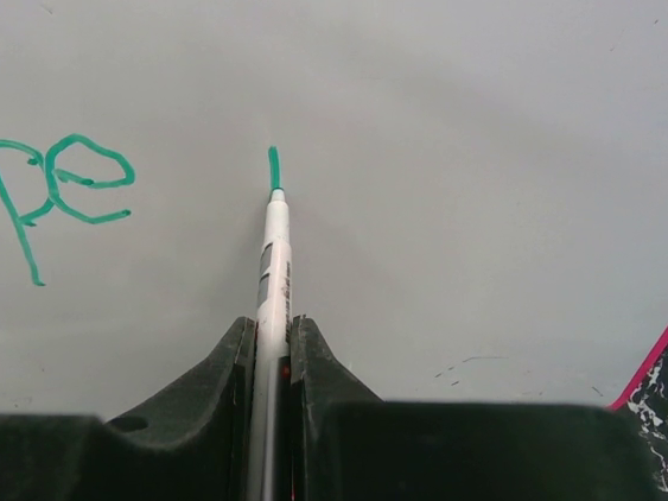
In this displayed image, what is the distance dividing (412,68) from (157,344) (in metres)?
0.163

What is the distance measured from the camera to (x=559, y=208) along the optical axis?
0.719 ft

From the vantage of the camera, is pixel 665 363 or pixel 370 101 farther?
pixel 665 363

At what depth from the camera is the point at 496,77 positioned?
7.09 inches

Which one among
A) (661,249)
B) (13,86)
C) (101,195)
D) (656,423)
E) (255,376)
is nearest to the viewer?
(255,376)

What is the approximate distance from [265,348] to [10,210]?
4.86 inches

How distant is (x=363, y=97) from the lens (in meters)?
0.177

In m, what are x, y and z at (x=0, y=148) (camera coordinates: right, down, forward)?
(-0.114, -0.035, 0.169)

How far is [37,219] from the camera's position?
7.40 inches

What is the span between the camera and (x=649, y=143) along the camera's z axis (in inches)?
8.08

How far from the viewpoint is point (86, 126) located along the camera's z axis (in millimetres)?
169

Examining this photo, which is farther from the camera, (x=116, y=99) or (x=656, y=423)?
(x=656, y=423)

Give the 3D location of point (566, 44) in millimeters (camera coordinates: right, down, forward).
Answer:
(77, -68, 177)

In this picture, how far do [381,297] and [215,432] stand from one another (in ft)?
0.558

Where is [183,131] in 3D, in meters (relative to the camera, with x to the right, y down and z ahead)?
(-0.052, -0.041, 0.175)

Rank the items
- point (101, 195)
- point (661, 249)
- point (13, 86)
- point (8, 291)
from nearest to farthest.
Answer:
point (13, 86)
point (101, 195)
point (8, 291)
point (661, 249)

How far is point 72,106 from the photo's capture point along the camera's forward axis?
164 mm

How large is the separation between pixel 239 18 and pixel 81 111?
2.38 inches

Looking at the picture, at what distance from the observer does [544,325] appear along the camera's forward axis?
265 mm

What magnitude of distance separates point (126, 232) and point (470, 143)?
13.5cm

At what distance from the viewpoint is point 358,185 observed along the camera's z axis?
199 millimetres

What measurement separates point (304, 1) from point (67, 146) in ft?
0.306

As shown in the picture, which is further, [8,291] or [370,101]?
[8,291]
